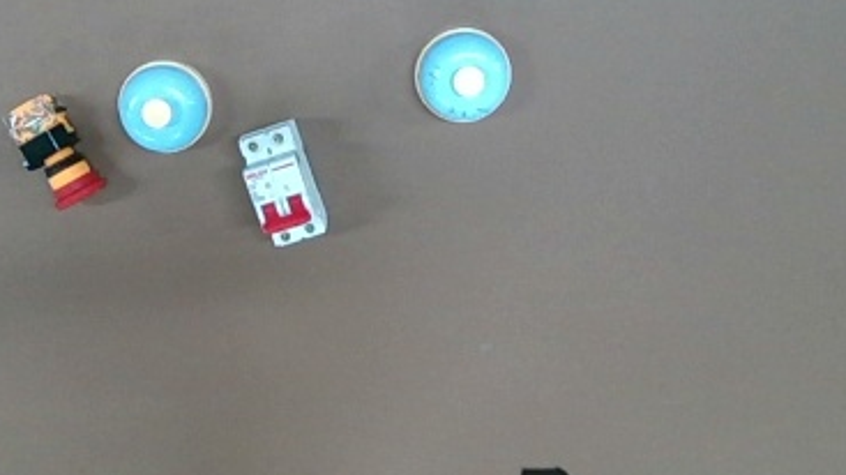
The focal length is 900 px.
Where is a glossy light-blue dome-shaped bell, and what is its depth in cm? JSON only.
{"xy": [164, 102], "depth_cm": 58.5}
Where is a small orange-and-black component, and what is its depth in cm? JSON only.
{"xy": [42, 130], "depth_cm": 60.4}
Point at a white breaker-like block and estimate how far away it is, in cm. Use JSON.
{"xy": [277, 171], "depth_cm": 56.8}
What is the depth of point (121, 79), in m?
0.624
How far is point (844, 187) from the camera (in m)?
0.614
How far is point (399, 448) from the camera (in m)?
0.671
